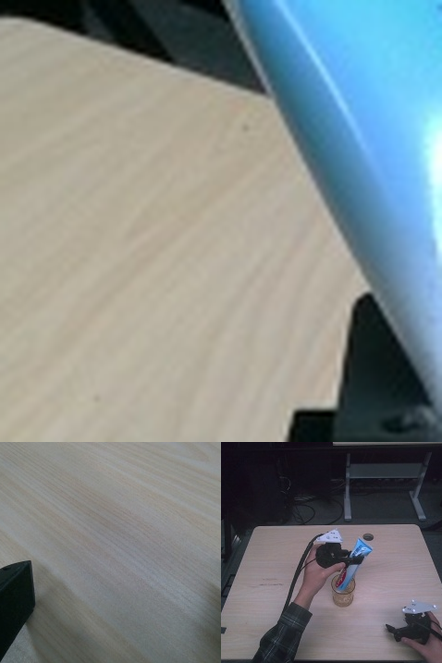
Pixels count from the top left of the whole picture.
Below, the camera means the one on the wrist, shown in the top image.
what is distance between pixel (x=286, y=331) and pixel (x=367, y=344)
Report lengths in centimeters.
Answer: I'd say 28.5 centimeters.
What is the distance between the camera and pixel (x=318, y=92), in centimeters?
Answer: Looks like 8.9 centimeters.
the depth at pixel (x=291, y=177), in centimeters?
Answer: Roughly 45.3 centimeters from the viewpoint.
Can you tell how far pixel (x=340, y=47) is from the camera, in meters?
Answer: It's roughly 0.089 meters from the lens.
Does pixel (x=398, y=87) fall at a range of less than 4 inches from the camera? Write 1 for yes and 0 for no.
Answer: 1
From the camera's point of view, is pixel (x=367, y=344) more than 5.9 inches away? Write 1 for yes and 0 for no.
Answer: 0
